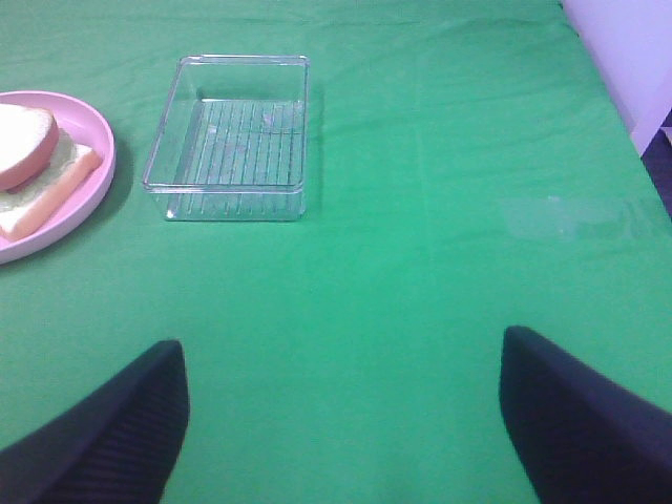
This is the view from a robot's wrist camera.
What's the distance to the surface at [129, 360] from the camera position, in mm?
376 mm
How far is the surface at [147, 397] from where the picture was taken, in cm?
9.6 cm
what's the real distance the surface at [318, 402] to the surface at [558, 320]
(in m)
0.193 m
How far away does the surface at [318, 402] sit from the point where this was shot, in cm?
35.9 cm
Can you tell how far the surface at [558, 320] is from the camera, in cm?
40.3 cm
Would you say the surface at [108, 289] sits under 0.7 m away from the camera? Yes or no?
Yes
